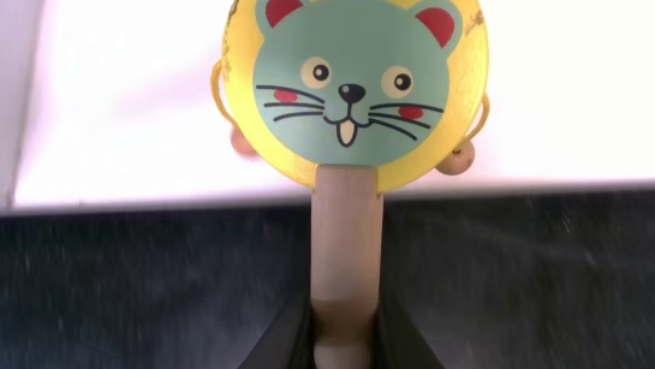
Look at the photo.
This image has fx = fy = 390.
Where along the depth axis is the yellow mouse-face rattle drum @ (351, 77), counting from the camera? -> 0.073 m from the camera.
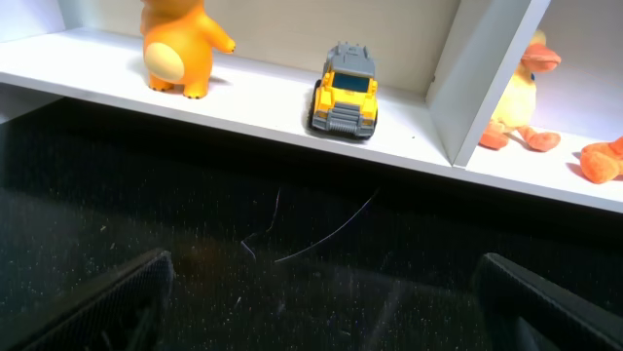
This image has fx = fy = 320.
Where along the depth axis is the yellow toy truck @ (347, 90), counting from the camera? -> 0.283 m from the camera.
